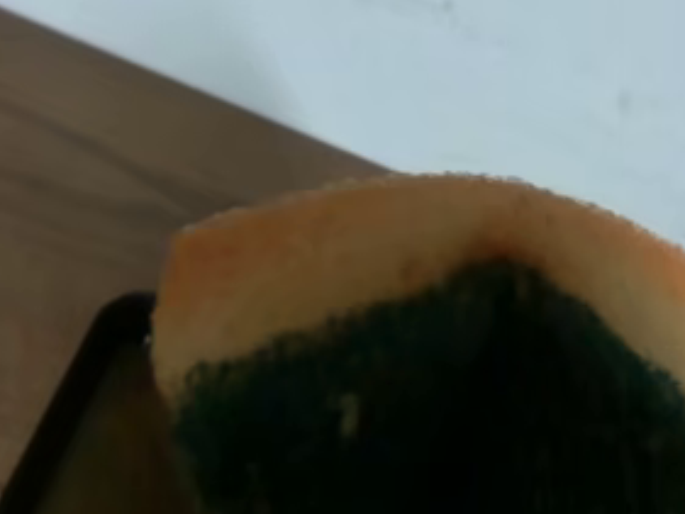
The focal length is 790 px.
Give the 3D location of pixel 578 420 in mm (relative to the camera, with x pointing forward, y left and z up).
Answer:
(62, -19, -13)

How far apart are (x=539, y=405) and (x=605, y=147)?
0.47 m

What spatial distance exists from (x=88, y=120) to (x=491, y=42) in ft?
0.87

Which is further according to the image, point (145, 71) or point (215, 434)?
point (145, 71)

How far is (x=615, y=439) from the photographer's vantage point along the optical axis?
0.201ft

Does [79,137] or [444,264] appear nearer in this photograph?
[444,264]

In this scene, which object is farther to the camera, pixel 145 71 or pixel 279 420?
pixel 145 71

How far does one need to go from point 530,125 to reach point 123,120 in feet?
0.89

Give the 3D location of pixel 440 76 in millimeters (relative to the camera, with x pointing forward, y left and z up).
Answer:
(502, -63, 114)

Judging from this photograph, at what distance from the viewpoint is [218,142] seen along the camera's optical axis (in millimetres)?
557

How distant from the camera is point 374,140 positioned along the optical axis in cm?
56.1

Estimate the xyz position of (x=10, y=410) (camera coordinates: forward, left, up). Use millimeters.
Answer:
(424, 167, -79)

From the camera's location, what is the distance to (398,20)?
1.582 ft

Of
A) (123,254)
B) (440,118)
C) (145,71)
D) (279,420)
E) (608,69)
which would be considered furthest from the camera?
(145,71)

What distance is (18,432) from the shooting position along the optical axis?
41.8 centimetres

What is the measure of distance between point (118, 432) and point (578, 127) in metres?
0.33

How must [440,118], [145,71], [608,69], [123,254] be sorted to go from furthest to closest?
[145,71]
[440,118]
[123,254]
[608,69]

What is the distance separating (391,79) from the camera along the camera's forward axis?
517 millimetres

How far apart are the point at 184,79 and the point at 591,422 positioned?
54.8 centimetres

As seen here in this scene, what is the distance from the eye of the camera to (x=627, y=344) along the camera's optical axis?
63 mm

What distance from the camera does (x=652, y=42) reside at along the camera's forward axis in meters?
0.44

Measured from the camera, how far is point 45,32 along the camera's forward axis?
576 mm

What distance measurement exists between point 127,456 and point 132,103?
252 mm
